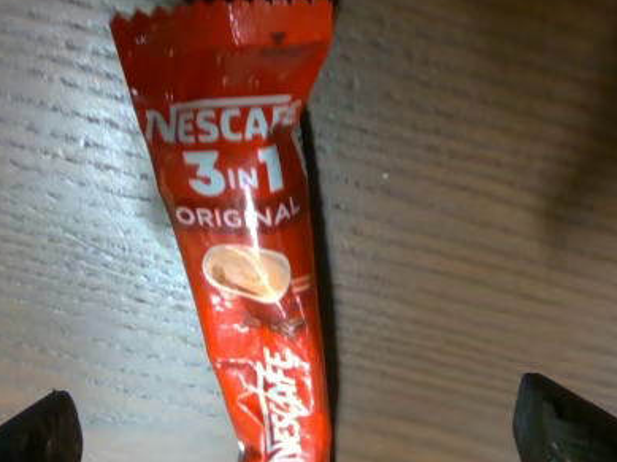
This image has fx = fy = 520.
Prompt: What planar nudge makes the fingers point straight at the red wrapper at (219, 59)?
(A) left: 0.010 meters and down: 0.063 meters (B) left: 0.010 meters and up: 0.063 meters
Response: (B) left: 0.010 meters and up: 0.063 meters

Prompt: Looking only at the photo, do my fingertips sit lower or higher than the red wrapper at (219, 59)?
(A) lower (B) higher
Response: (A) lower

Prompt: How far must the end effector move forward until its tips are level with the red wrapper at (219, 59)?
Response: 0.009 meters

